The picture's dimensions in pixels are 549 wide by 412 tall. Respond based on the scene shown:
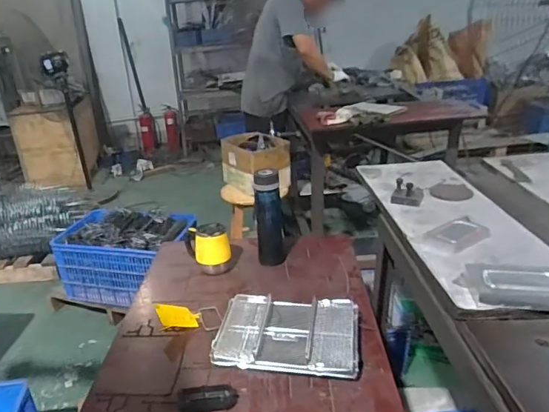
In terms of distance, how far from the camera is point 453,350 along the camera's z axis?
74.6 cm

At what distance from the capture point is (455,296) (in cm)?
78.0

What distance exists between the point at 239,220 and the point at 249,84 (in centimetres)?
101.6

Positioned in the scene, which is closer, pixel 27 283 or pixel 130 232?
pixel 130 232

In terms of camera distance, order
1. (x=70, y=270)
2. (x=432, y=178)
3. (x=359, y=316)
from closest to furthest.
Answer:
(x=359, y=316) < (x=432, y=178) < (x=70, y=270)

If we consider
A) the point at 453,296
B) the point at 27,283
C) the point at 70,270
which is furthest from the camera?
the point at 27,283

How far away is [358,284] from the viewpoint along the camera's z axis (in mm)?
1294

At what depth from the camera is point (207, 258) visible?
4.363ft

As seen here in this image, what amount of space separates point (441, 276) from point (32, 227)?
7.905 feet

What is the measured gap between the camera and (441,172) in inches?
51.43

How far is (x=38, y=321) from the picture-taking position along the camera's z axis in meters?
2.063

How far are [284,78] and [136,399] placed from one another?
2130 mm

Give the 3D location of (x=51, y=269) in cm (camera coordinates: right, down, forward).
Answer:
(-126.9, 36.0, 241.0)

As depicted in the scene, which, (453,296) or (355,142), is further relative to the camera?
(355,142)

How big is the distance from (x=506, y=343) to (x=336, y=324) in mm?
427

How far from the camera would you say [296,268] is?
4.511 ft

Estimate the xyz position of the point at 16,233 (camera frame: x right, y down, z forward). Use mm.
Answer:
(-1537, 160, 2516)

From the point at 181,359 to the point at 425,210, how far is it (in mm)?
663

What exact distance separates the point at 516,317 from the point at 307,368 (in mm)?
388

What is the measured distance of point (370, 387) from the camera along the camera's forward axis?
3.032 feet

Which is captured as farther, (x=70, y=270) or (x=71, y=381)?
(x=70, y=270)

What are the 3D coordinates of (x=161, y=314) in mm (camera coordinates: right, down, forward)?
(-284, 272, 1087)

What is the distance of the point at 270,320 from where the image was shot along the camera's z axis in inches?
43.16
